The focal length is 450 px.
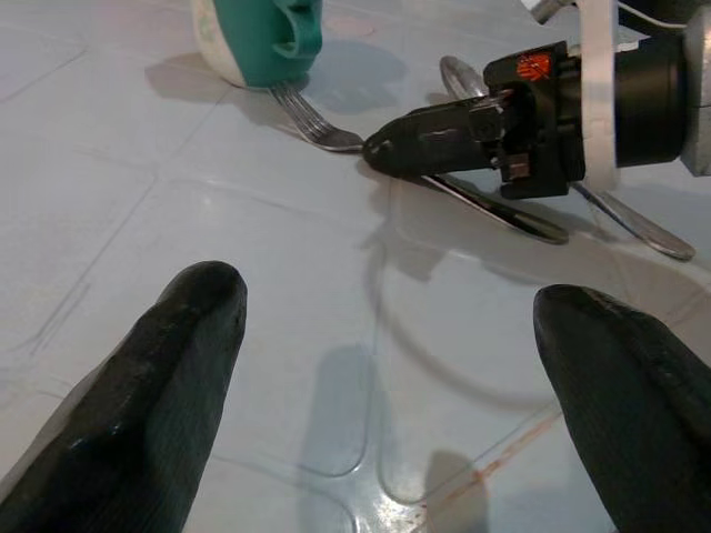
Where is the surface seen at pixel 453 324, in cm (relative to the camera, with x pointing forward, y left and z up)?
(17.2, -3.6, -2.3)

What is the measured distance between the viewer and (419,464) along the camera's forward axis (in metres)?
0.133

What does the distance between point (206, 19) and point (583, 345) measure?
0.265 m

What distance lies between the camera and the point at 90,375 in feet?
0.226

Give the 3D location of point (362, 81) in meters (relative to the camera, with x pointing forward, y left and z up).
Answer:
(0.314, -0.002, 0.126)

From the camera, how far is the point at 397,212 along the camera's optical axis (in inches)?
8.48

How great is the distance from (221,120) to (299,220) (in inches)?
3.77

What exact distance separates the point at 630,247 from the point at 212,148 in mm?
213

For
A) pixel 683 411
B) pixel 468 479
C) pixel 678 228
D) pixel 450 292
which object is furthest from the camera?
pixel 678 228

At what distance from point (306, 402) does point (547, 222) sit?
0.149 m

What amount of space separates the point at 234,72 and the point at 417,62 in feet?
0.483

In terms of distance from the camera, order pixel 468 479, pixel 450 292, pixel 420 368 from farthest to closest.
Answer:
pixel 450 292, pixel 420 368, pixel 468 479

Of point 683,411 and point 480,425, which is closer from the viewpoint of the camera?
point 683,411

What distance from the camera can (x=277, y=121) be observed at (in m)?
0.262

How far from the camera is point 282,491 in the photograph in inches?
4.85

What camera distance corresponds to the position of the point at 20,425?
128 millimetres

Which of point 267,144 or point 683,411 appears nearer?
point 683,411

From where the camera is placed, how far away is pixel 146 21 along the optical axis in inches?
13.91

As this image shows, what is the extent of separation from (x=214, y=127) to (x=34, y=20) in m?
0.204

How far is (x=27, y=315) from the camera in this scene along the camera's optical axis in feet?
0.504

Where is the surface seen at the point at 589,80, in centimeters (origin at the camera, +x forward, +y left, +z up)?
(16.1, -8.1, 6.5)

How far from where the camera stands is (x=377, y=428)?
5.49 inches

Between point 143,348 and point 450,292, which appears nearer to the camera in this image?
point 143,348
